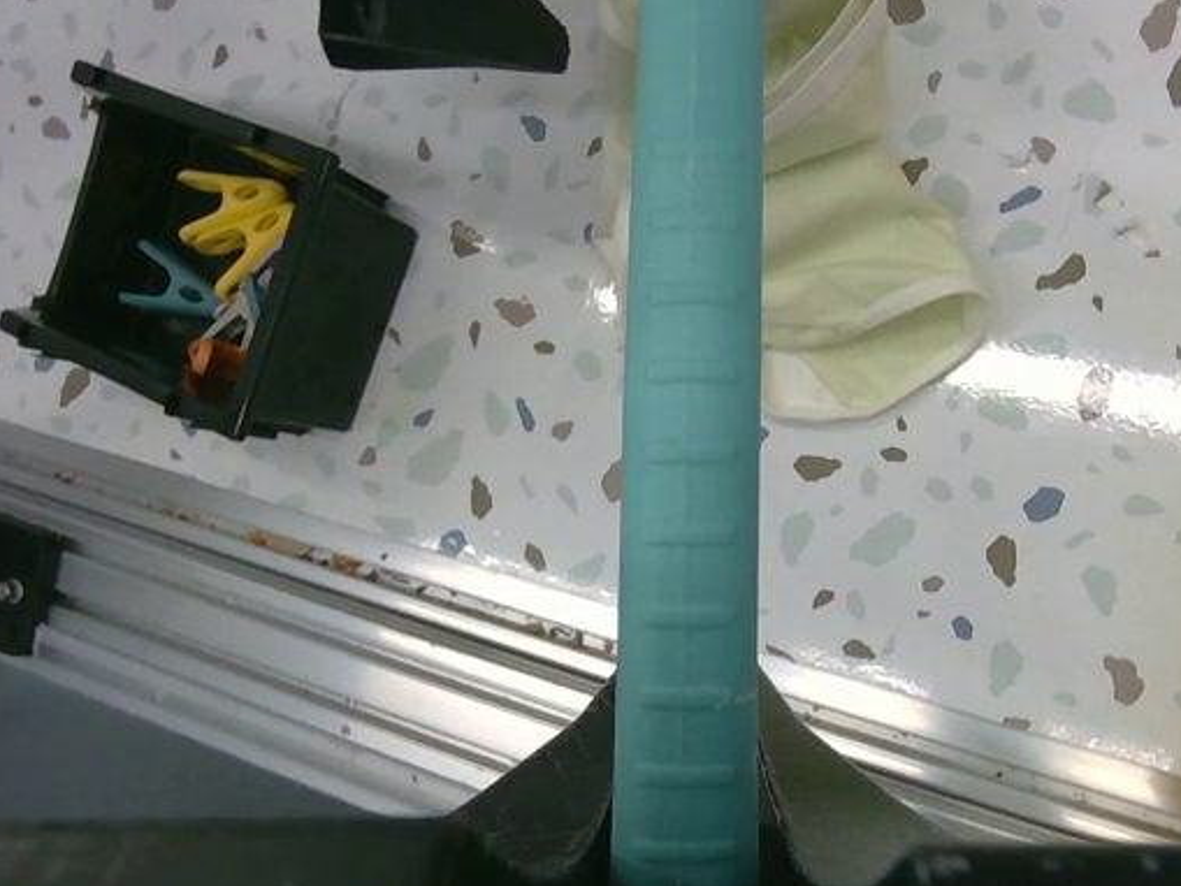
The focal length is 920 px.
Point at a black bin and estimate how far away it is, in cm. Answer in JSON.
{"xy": [344, 253], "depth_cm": 38.1}
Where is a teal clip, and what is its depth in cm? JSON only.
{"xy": [189, 291], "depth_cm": 44.7}
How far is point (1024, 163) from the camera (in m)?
0.350
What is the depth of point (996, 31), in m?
0.352
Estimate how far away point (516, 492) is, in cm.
41.3
